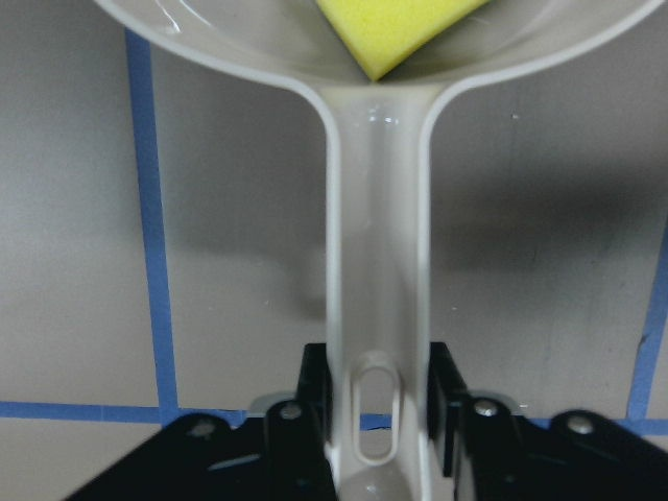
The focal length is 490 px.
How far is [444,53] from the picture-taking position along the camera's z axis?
19.0cm

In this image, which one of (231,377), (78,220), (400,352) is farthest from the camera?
(231,377)

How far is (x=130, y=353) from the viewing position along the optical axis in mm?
240

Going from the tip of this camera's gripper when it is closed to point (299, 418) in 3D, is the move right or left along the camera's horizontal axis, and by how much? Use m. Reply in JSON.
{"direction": "left", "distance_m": 0.021}

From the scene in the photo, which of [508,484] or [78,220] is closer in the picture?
[508,484]

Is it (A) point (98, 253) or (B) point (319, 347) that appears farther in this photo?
(A) point (98, 253)

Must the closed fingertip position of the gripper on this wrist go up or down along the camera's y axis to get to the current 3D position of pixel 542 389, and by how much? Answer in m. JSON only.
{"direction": "down", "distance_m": 0.032}

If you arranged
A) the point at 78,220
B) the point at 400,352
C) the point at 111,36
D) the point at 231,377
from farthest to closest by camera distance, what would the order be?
the point at 231,377 > the point at 78,220 > the point at 111,36 > the point at 400,352

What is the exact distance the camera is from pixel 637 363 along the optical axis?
24.0 cm

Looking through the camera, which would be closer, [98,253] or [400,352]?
[400,352]

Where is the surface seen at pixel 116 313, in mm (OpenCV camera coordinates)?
(-109, 31, 235)

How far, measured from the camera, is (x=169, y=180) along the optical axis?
21.7cm

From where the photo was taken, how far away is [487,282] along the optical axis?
22.9cm

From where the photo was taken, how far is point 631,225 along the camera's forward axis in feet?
0.725

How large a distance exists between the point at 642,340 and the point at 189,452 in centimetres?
22.5

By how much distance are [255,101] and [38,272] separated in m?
0.131

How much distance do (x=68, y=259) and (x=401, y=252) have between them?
0.546 ft

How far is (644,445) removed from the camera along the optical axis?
0.096 metres

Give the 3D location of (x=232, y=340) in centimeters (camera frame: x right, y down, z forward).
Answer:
(-5.4, 4.4, 23.8)

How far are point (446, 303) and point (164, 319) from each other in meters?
0.135

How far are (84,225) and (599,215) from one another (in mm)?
235

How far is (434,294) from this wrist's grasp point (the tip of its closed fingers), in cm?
8.0

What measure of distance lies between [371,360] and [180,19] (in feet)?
0.461

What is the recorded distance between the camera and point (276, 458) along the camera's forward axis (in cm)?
8.4

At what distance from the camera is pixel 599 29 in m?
0.156

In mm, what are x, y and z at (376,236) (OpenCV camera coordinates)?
(10, -4, 150)

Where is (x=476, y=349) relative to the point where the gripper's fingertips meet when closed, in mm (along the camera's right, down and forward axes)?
(54, 10, 79)
